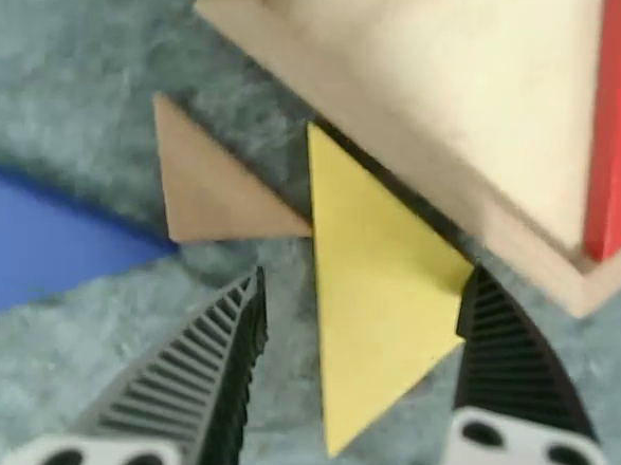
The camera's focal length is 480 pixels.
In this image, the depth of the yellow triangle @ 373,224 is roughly 4.6 in.
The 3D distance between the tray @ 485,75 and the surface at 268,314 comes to 3.2 in.
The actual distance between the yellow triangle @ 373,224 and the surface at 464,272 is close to 1.1 in.
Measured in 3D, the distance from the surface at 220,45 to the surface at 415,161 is 2.0 in.
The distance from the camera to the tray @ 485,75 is 4.2 in.
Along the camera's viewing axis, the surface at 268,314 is 5.1 in out.
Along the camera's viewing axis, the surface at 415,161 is 4.4 in out.
